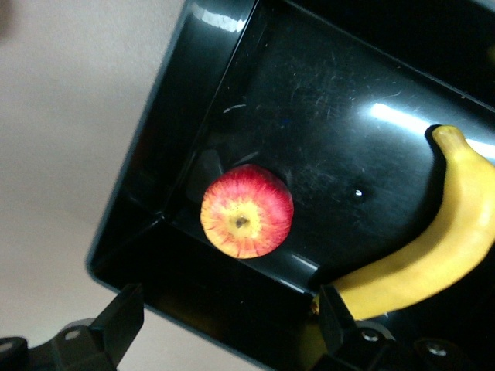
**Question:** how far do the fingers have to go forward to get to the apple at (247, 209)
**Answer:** 5.0 centimeters

